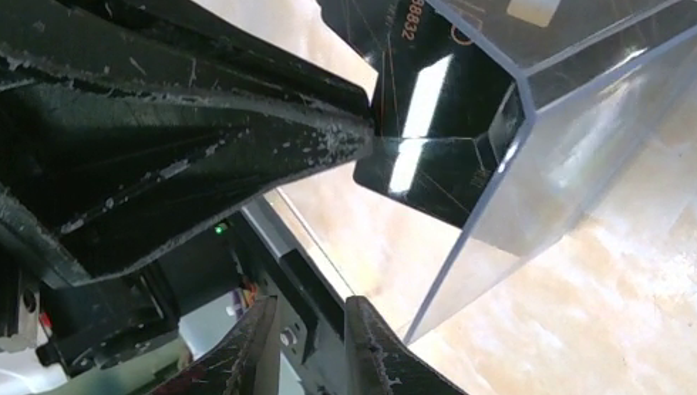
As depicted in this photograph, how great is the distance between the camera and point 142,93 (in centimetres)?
11.3

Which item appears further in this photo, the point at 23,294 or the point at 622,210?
the point at 622,210

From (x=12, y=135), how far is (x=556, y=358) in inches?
7.02

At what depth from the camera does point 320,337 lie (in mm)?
405

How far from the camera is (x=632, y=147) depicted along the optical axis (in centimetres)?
14.8

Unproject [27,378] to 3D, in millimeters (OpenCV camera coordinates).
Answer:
(-193, 109, 357)

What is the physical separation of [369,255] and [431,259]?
0.171 ft

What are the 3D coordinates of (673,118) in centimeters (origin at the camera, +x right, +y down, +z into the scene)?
(7.2, -1.7, 13.9)

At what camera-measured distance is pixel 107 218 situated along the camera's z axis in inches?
5.74

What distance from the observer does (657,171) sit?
148 mm

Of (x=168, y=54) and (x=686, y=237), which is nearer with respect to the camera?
(x=168, y=54)

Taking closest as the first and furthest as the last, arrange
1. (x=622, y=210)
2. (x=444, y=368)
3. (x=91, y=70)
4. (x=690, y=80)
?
(x=91, y=70)
(x=690, y=80)
(x=622, y=210)
(x=444, y=368)

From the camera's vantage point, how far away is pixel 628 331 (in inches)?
6.99

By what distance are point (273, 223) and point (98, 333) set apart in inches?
5.02

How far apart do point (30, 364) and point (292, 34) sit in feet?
0.836

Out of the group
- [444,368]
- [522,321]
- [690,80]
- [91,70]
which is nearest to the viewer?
[91,70]

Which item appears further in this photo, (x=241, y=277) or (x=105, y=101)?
(x=241, y=277)

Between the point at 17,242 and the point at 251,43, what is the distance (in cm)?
6.7

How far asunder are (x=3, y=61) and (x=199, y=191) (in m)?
0.064

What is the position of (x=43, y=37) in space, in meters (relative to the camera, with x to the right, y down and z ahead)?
(-0.050, -0.026, 0.099)

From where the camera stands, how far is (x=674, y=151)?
0.142 metres

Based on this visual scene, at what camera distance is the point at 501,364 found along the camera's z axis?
0.790ft

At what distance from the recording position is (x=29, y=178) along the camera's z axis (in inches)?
4.84
